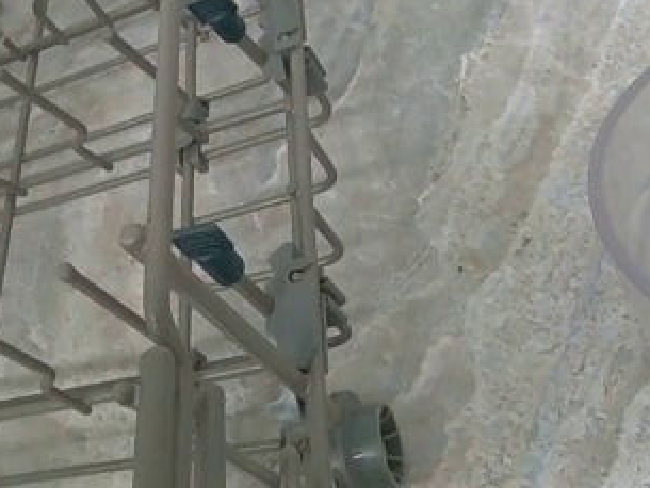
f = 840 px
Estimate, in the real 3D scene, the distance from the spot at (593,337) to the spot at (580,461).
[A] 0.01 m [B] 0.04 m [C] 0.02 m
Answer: [B]
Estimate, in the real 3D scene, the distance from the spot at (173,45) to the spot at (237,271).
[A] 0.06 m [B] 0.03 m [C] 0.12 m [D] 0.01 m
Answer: [A]
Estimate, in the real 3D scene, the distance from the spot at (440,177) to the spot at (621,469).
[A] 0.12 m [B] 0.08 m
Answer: [A]
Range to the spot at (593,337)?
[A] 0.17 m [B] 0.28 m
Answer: [B]
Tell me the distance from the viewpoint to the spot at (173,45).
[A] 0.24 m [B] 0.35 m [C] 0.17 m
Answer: [C]
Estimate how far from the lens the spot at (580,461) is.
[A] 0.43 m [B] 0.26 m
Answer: [B]
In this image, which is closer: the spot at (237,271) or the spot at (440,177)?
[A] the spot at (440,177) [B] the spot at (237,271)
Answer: [B]
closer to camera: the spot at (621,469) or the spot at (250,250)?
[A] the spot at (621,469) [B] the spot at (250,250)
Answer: [A]
